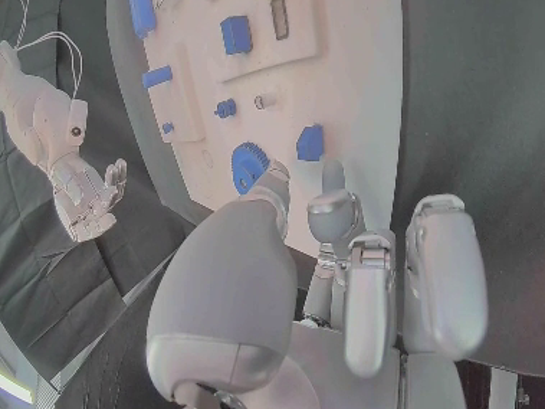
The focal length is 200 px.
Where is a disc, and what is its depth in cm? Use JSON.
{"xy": [248, 167], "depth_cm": 19.3}
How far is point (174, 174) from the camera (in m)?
0.404
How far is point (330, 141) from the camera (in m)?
0.143
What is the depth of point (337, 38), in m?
0.102
